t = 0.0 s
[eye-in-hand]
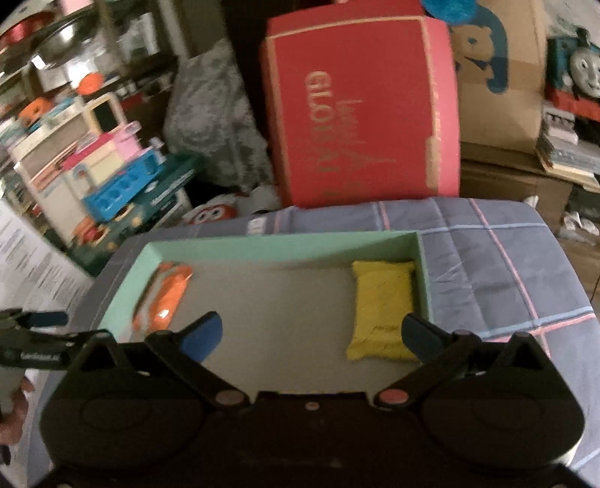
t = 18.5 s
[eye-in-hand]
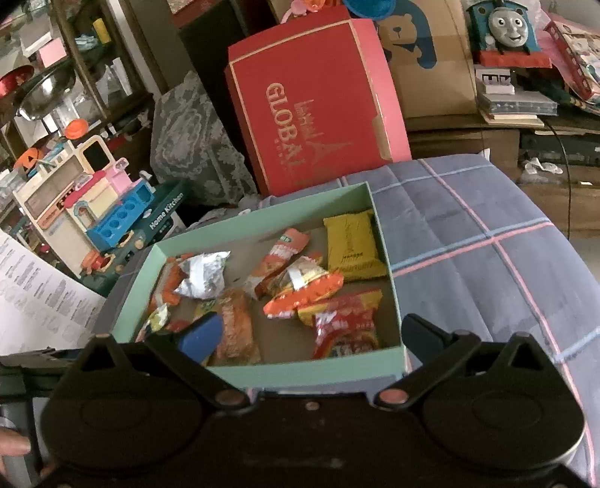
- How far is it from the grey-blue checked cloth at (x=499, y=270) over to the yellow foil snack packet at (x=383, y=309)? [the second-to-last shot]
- 16.4 cm
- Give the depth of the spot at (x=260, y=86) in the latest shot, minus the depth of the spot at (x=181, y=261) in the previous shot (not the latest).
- 12.2 cm
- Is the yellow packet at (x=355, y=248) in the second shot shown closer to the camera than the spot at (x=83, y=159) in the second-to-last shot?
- yes
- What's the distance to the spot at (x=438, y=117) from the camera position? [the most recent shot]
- 55.1 cm
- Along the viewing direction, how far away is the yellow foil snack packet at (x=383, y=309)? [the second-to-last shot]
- 26.5 cm
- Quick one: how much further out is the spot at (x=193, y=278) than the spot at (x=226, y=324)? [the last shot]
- 7.1 cm
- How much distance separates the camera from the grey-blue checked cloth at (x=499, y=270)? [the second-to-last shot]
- 28.6 cm
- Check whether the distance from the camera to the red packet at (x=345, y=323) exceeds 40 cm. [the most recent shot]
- no
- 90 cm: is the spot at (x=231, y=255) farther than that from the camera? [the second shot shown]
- no
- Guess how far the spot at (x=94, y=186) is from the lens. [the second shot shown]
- 74.2 cm
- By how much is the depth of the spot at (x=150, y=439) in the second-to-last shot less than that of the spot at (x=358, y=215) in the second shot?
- 33.5 cm
